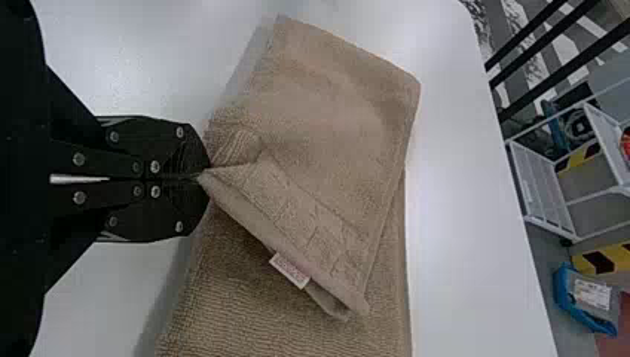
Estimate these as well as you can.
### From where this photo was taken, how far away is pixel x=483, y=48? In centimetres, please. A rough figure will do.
277

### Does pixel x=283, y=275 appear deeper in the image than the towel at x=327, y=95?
nope

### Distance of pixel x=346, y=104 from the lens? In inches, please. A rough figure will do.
12

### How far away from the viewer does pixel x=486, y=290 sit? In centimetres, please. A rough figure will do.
30

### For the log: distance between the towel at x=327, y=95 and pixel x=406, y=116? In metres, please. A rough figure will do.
0.08

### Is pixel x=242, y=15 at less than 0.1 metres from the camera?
nope

